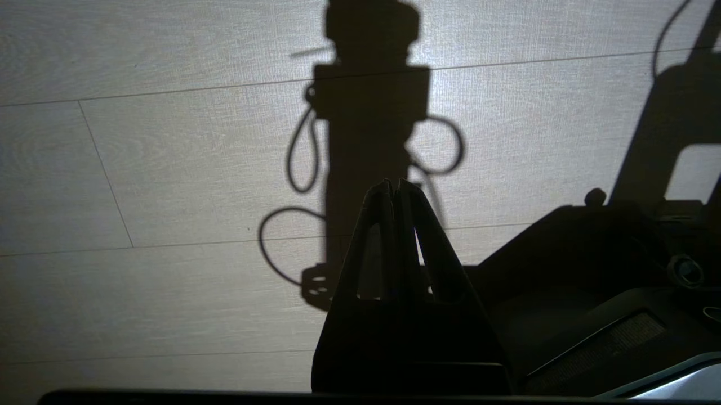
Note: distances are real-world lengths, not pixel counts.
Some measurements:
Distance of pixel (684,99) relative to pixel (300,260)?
Approximately 49.2 cm
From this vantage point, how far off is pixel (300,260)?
Approximately 49.9 cm
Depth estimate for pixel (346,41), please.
Approximately 39.3 cm
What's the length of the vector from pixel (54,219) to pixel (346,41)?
Approximately 45.3 cm
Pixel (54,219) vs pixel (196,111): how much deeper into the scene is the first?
Approximately 6.6 cm
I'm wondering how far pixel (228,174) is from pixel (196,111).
Approximately 8.1 cm
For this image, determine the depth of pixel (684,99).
Approximately 40.7 cm
